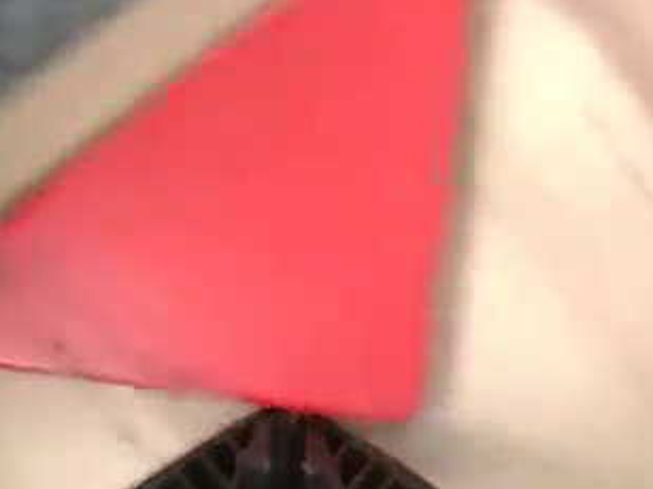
The point at (241, 313) closer than 19cm to the lens?
1) Yes
2) No
1)
Is the point at (545, 56) out past 6.5cm from the camera?
1) No
2) Yes
2)
Depth to the point at (530, 47), please.
1) 6.7cm
2) 12.6cm
3) 3.6cm
2)
What depth does the camera see the point at (630, 26) at?
1) 17.8cm
2) 11.9cm
3) 8.0cm
4) 26.6cm
2)
Compute the depth of the point at (362, 417) in camera coordinates.
1) 11.9cm
2) 19.2cm
1)
